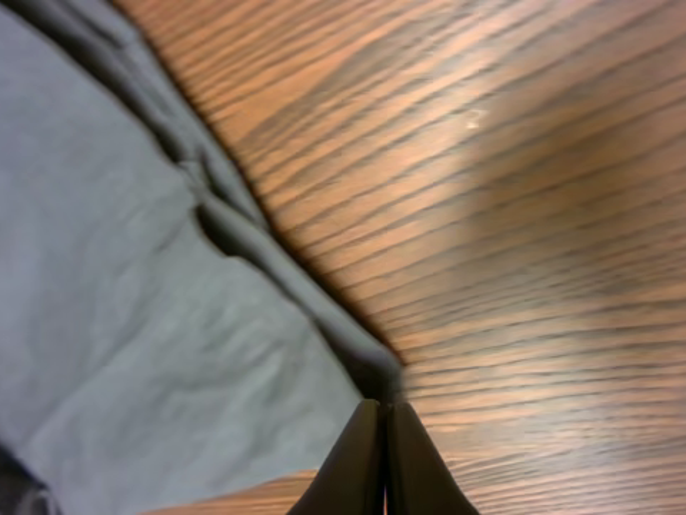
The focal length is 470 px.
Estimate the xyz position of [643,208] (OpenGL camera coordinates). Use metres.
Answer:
(0.109, 0.018, -0.159)

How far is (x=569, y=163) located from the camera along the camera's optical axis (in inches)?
6.42

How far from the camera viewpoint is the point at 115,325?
262mm

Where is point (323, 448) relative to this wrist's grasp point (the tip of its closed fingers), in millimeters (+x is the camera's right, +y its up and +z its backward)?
(-17, -53, -120)

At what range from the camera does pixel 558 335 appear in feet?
0.613

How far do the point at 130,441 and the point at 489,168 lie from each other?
24.8 centimetres

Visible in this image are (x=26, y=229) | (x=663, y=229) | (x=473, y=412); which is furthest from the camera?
(x=26, y=229)

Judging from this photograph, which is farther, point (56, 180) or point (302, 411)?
point (56, 180)

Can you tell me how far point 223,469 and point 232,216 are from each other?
13.4cm

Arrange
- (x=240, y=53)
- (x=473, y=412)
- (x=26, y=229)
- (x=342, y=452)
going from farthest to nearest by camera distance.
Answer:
(x=26, y=229), (x=473, y=412), (x=240, y=53), (x=342, y=452)

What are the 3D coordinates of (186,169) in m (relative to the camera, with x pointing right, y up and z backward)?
(-0.071, 0.041, -0.220)

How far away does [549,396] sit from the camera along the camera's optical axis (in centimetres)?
19.8

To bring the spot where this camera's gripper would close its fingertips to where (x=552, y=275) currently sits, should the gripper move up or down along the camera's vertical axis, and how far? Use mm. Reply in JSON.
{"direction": "up", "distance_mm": 27}

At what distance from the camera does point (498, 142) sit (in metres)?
0.170

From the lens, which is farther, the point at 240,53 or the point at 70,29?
the point at 70,29

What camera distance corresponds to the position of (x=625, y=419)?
0.188 metres

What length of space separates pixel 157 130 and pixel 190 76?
0.032 m

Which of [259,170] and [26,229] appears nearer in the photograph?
[259,170]

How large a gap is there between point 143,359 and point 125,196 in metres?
0.087

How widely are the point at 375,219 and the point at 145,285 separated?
0.417 feet

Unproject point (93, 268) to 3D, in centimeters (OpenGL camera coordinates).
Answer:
(-13.3, -0.6, -26.0)

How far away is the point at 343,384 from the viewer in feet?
0.657

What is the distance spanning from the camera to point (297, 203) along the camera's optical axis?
20.9 cm

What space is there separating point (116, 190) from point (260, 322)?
0.100 m

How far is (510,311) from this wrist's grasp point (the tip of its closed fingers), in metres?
0.115

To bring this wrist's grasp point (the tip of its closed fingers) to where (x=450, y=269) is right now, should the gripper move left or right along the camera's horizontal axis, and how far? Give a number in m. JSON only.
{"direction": "right", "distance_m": 0.038}

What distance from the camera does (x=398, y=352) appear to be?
8.57 inches
